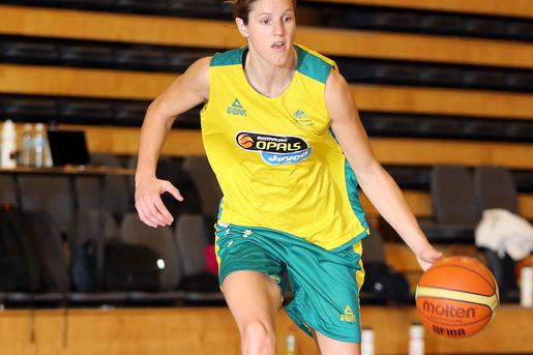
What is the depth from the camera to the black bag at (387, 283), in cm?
1446.1
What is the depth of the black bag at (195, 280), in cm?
1399.2
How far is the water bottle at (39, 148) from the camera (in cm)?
1447.7
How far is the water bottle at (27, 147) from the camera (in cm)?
1457.0
